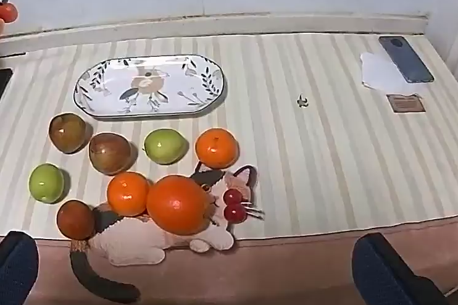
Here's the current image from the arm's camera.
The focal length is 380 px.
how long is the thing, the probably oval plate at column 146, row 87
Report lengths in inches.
11 in.
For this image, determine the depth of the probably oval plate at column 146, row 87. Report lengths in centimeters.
72 cm.
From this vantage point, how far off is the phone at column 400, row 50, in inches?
30 in.
